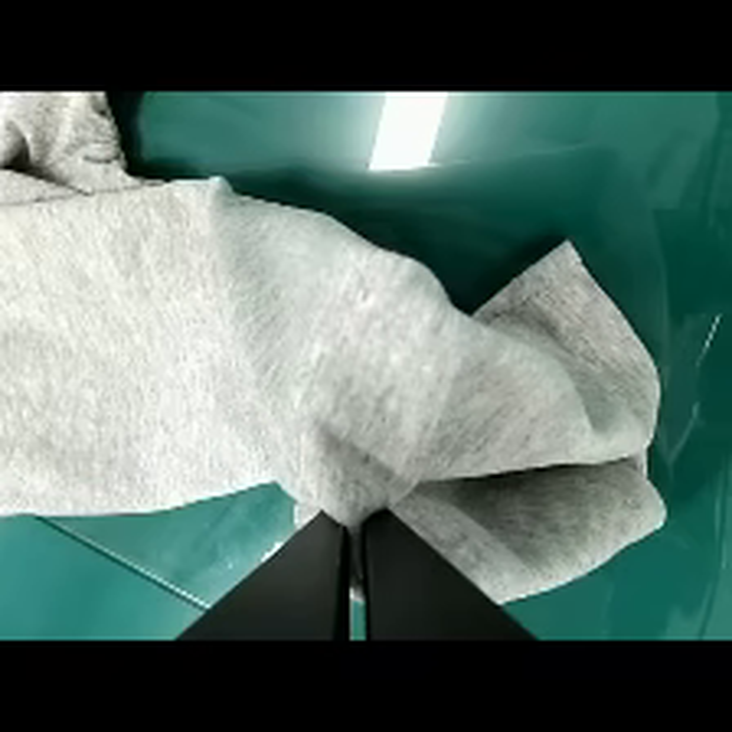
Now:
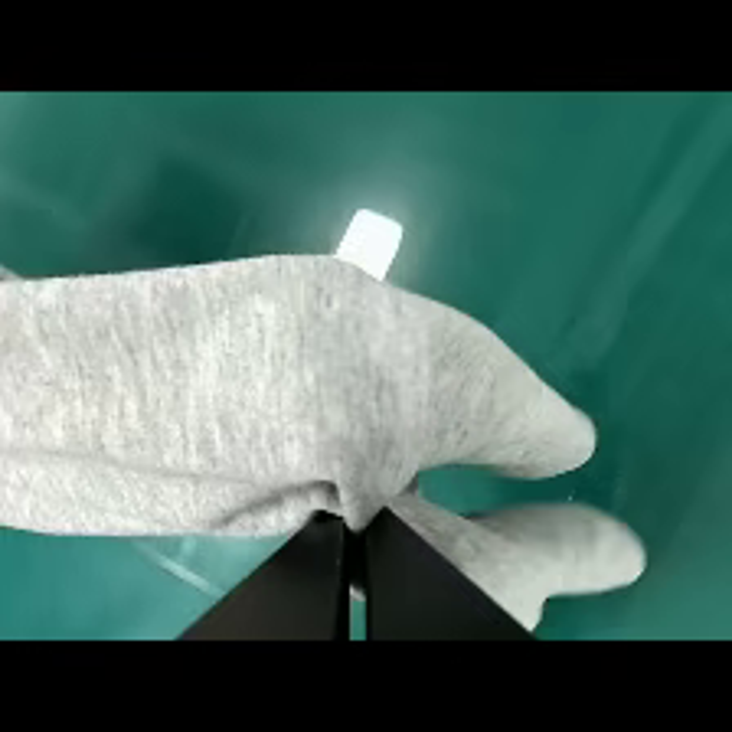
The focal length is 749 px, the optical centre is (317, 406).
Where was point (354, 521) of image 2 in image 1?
moved
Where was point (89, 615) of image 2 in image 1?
[39, 593]
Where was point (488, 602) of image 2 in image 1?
on the gripper
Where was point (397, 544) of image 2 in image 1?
on the gripper
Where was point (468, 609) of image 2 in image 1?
on the gripper
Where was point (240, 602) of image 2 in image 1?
on the gripper
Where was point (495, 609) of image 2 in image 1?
on the gripper
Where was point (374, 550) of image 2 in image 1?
on the gripper
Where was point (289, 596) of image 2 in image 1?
on the gripper
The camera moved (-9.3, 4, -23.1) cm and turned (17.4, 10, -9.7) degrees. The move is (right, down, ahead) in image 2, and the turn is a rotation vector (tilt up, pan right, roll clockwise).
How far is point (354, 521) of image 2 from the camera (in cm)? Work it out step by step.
Match in image 1: it moved, so can't triangulate
Estimated depth ≈ 14.2 cm
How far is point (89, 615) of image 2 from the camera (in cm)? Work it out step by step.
Match in image 1: (39, 593)
Lens distortion: small
Corrected for the turn = (39, 593) rotated by (-17.4, -10, 9.7) degrees = (-230, 819)
Disparity in x = -230 − 89 = -319 px
Pixels from centre = -230 − 317 = -547 px
Depth = (focal length × move right − pixels from centre × move ahead) ÷ disparity = (749 × (-9.3) − (-547) × (-23.1)) ÷ (-319) = (-6965.7 − 12635.7) ÷ (-319) = -19601.4 ÷ (-319) = 61.4 cm
